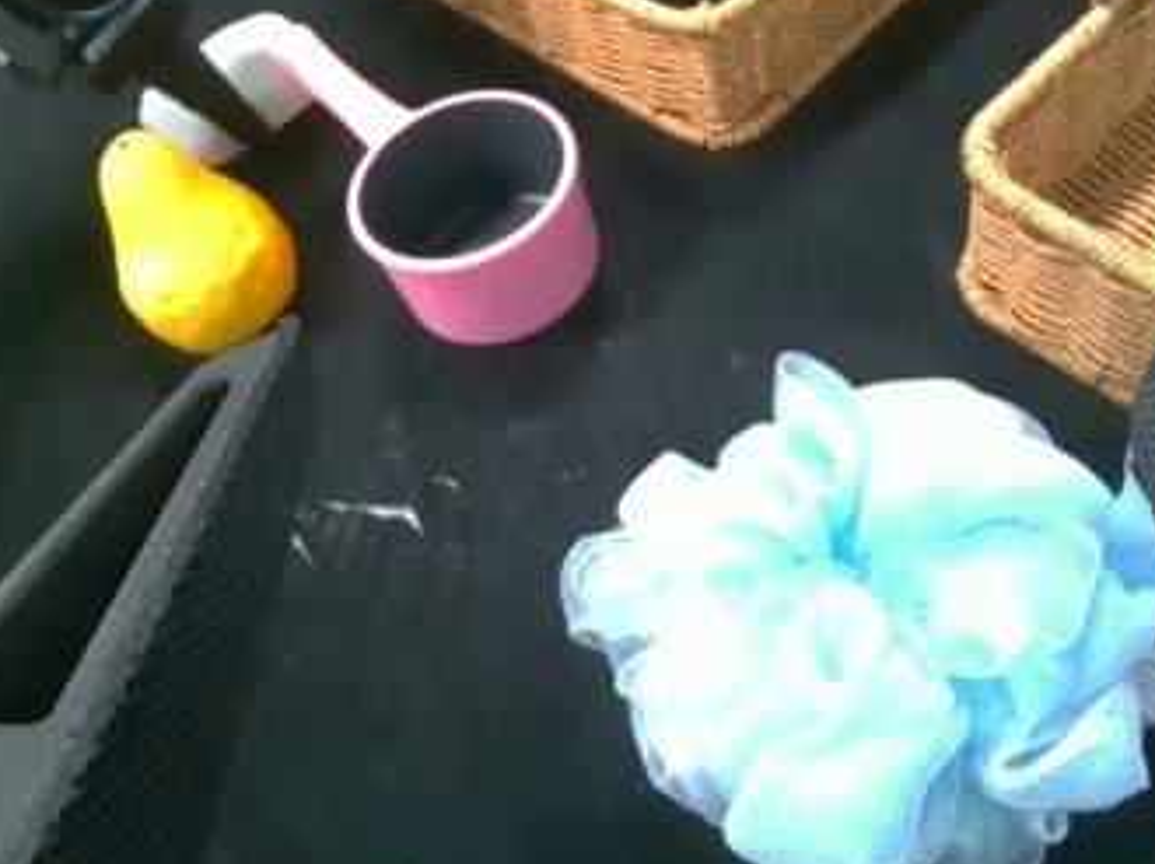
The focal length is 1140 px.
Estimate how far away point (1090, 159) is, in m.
0.422
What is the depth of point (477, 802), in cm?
35.1
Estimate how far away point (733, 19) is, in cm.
42.7
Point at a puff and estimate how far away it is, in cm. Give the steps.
Position in the image: (876, 627)
Opposite edges: (681, 801), (1090, 472)
Size in the image = sqrt((1090 - 681)**2 + (801 - 472)**2) = 525 px
Real size ~ 12.8 cm
Distance = focal length * real size / size in the image = 1140 * 12.8 / 525 = 27.8 cm
